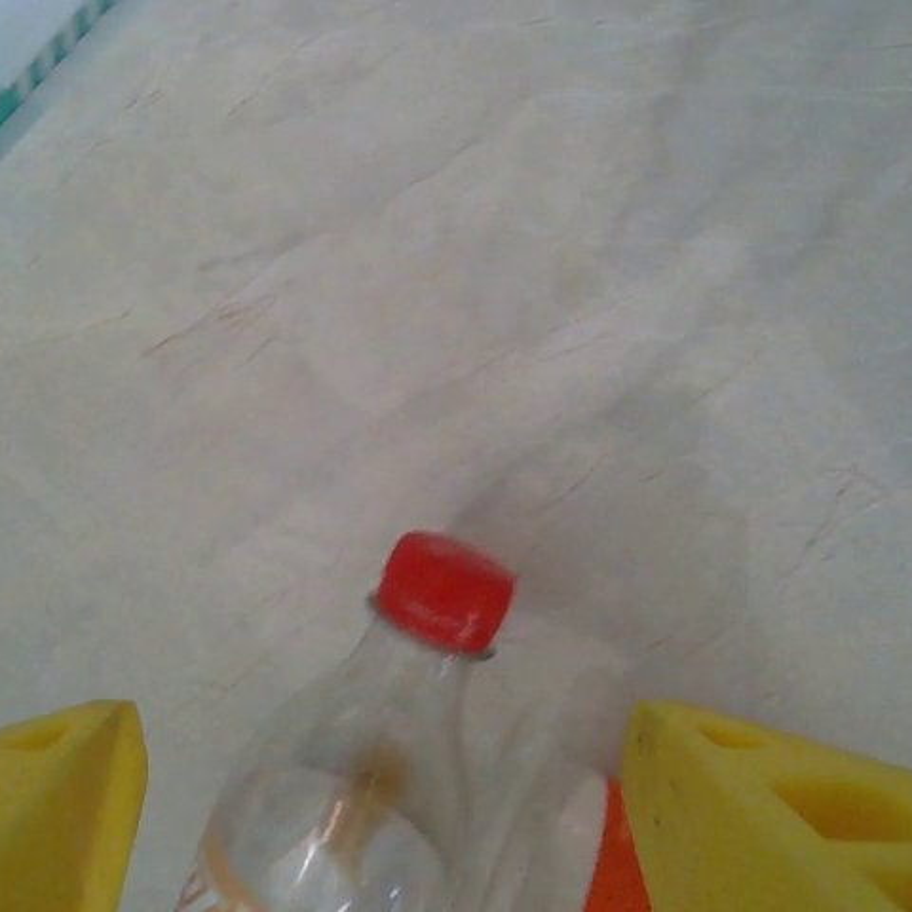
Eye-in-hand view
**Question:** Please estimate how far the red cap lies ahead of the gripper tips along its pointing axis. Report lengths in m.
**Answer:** Estimated 0.07 metres.

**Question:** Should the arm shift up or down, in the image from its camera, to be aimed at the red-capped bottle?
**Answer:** Shift down.

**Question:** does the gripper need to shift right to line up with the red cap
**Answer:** Yep

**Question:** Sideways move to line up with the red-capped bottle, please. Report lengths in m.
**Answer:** For the red-capped bottle: 0.01 metres left.

